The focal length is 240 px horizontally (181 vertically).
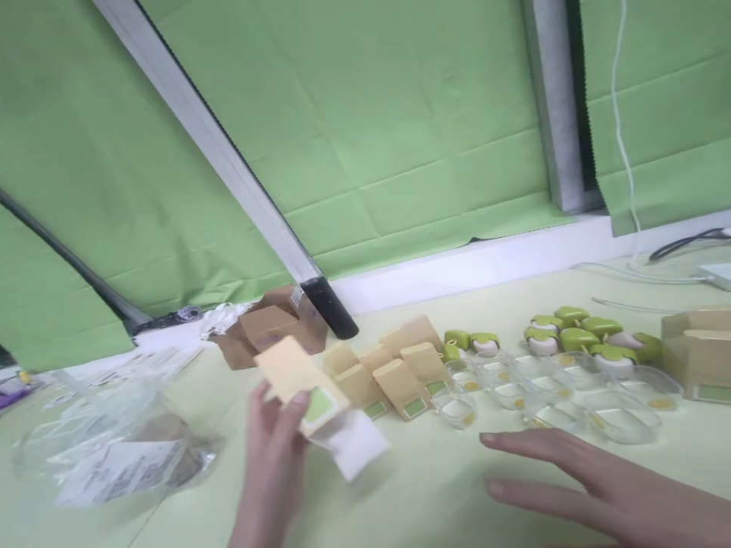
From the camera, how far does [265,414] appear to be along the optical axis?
22.8 centimetres

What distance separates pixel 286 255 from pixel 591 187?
0.819 m

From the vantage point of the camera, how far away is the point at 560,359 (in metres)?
0.381

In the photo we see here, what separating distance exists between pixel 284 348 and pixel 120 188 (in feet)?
2.872

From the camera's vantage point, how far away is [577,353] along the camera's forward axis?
0.381 metres

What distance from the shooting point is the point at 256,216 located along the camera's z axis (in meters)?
0.671

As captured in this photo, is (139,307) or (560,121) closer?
(560,121)

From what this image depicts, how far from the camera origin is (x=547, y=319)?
0.445m

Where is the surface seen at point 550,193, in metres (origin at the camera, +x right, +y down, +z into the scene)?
(0.478, -0.279, 0.659)

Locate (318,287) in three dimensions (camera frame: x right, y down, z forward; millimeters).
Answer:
(-115, 42, 580)

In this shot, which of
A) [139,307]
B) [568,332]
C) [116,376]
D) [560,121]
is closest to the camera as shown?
[568,332]

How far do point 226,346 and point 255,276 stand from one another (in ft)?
1.065

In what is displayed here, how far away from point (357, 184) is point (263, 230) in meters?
0.314

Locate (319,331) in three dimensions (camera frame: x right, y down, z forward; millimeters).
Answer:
(-126, 205, 655)

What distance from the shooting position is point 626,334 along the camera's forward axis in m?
0.361

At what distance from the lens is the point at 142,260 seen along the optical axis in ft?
2.692

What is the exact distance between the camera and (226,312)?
0.668 meters

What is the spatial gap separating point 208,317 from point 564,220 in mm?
1021

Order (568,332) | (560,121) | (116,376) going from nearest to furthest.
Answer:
(568,332) < (560,121) < (116,376)

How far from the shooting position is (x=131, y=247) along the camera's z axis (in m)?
0.796

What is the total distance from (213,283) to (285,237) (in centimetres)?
41.7

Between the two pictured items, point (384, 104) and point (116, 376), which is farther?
point (116, 376)
